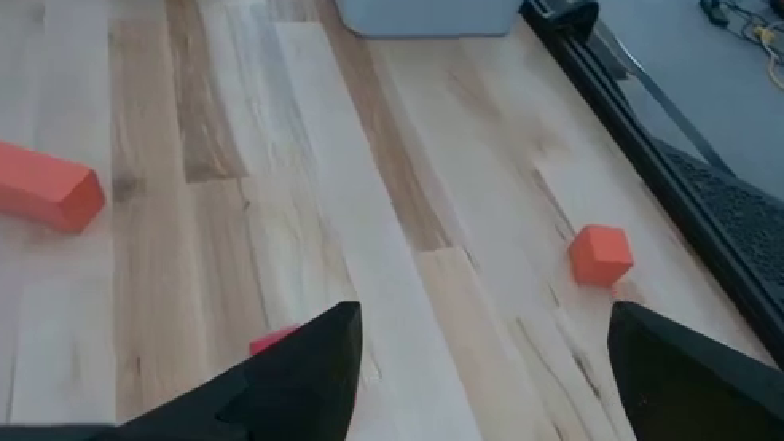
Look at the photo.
TCP to the orange bar along tool axis:
18.0 cm
the orange bar offset from gripper (L/R):
Left 24.0 cm
approach-axis distance from the fingertips to the orange cube:
22.5 cm
the orange cube left/right of gripper:
Right
